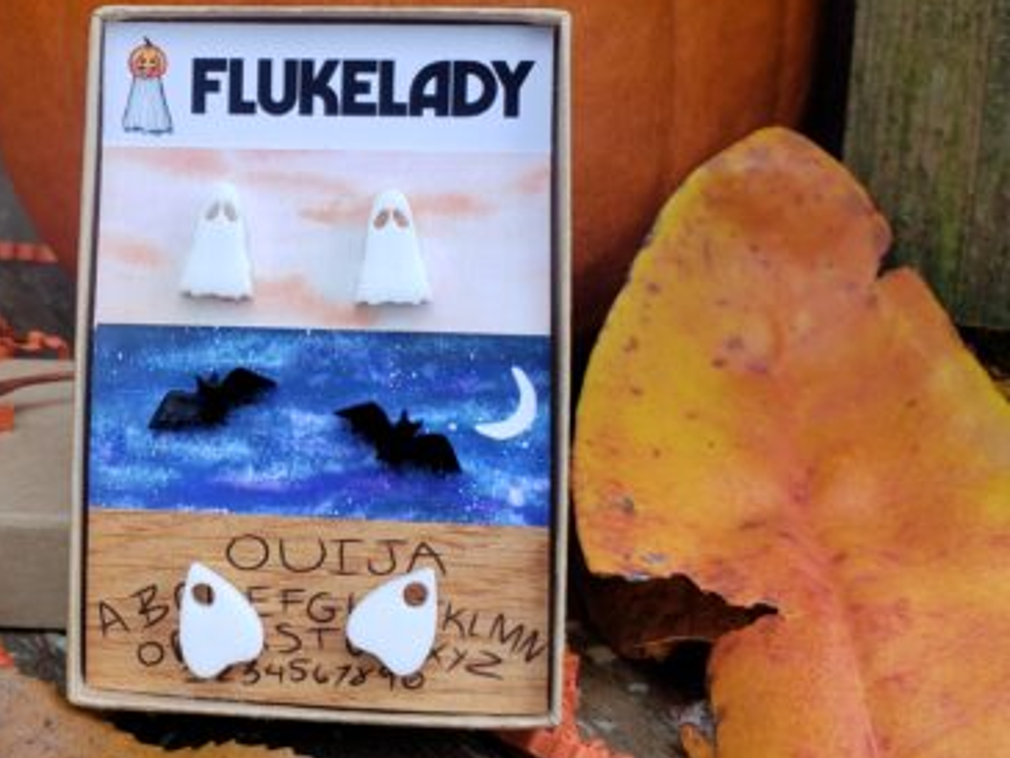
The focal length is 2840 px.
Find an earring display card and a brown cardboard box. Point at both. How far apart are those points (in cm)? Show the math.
Earring display card: at (325, 363), depth ~ 39.4 cm
Brown cardboard box: at (1, 518), depth ~ 42.4 cm
Offset in the image plane ~ 5.3 cm
Depth offset = 42.4 - 39.4 = 3.0 cm
Straight-line distance = sqrt(offset in the image plane**2 + depth offset**2) = sqrt(5.3**2 + 3.0**2) = 6.1 cm
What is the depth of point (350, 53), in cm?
39.6
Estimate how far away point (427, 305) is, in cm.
39.4
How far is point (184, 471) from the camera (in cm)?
39.2
